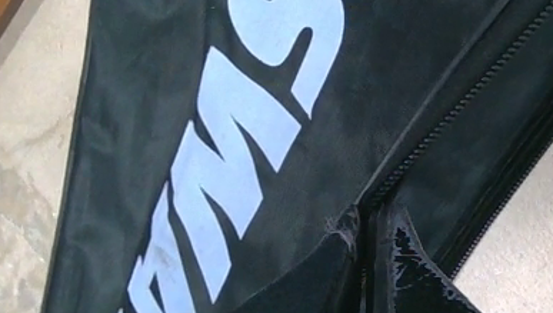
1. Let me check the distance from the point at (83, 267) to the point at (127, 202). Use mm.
43mm
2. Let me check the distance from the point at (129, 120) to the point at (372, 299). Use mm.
187mm
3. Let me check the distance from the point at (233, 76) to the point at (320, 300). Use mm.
154mm
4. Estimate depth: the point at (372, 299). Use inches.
3.7in
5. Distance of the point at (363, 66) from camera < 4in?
No
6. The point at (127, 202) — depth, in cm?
27.4cm
